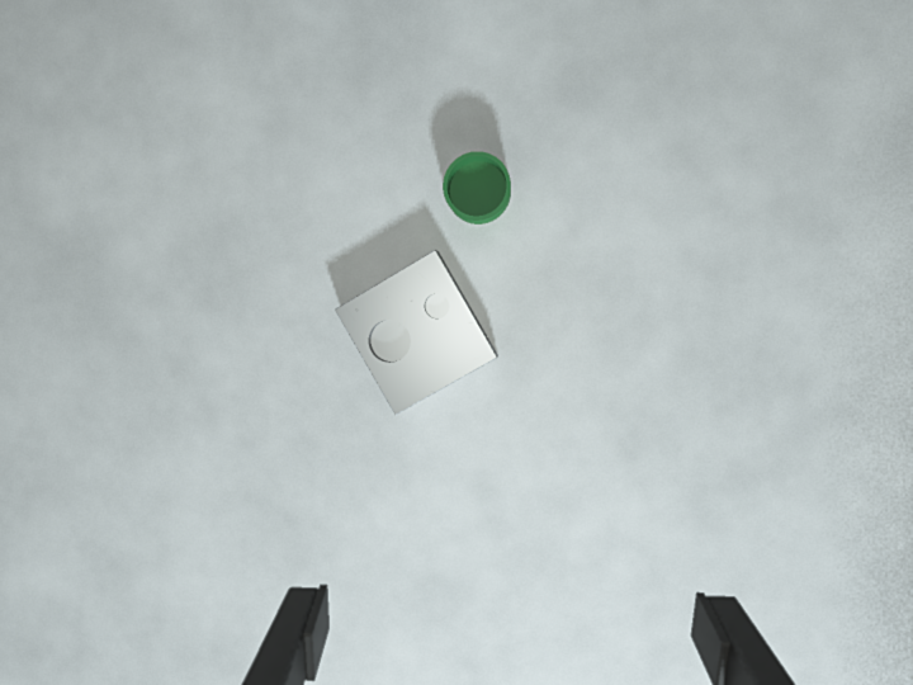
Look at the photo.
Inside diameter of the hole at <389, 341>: 2.4 cm
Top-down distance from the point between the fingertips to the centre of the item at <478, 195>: 12.5 cm
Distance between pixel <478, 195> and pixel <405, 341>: 9.1 cm
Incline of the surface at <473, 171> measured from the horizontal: 0°
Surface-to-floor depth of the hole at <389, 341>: 0.7 cm
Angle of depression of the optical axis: 84°
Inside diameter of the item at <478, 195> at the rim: 3.2 cm
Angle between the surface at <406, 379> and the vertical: 90°
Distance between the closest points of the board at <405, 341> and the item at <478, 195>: 2.2 cm
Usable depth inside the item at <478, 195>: 1.5 cm
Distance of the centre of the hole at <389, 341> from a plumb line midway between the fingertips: 8.0 cm
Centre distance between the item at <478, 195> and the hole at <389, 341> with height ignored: 9.6 cm
